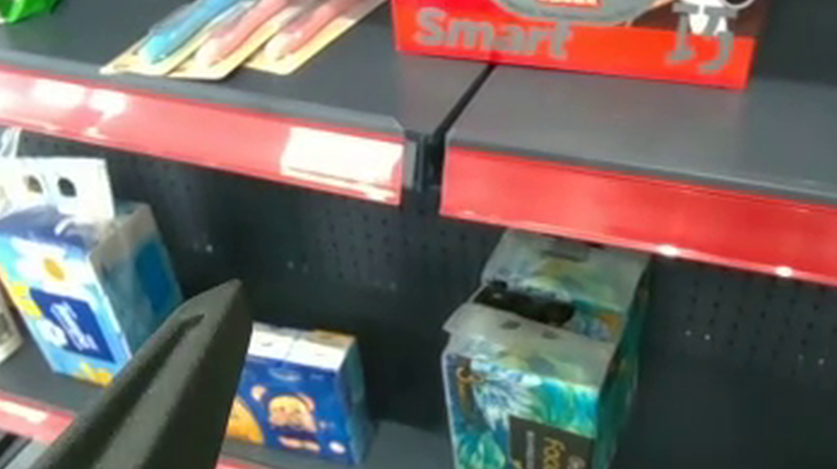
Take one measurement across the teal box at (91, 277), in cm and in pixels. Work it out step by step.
Actual size ≈ 14.9 cm
Opposite edges: (23, 315), (160, 241)
Size in the image = √((160 - 23)² + (315 - 241)²) = 156 px
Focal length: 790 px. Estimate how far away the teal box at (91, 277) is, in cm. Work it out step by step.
Depth = focal length · actual size / size in the image = 790 · 14.9 / 156 = 75.5 cm
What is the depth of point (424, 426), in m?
0.78
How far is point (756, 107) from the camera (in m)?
0.48
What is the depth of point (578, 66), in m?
0.51
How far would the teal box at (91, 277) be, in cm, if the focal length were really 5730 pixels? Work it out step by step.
Depth = focal length · actual size / size in the image = 5730 · 14.9 / 156 = 547.3 cm
